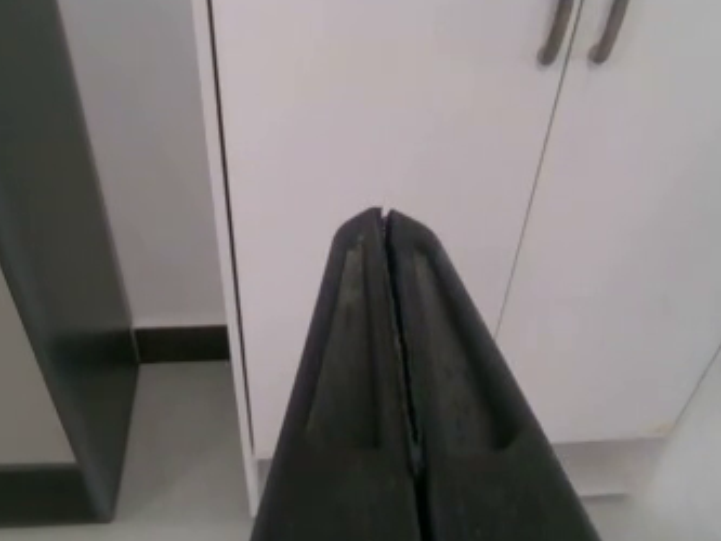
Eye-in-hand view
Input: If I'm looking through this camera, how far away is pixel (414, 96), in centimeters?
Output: 49.7 cm.
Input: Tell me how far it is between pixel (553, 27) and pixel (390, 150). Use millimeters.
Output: 137 mm.
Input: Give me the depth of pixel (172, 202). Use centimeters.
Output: 88.6 cm.
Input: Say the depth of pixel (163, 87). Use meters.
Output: 0.777 m.
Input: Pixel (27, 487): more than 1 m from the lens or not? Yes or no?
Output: No.
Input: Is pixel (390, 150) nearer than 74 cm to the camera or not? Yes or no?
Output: Yes.
